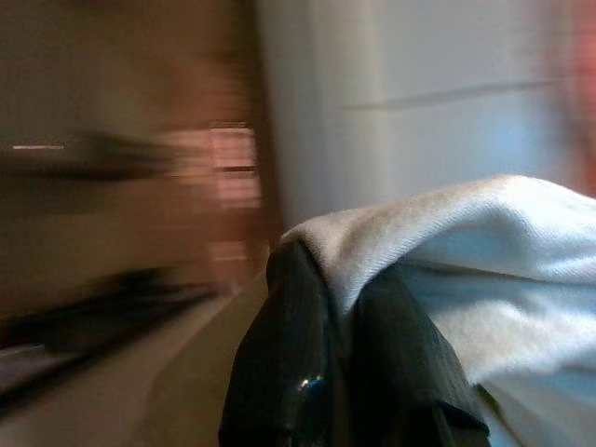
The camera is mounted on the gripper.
If I'm looking through this camera, how far away is point [179, 300]?
~869 mm.
Give the depth of point [430, 298] relative to the camera.
~87 mm.
Depth reading at point [531, 370]?
~77 mm.
Not the pixel distance, the real one: how far is point [531, 370] from point [339, 289]?
~44 mm.
From the camera, how far is point [339, 289]?
~73 mm.
Point [580, 332] is how far from the camera?
~80 mm.
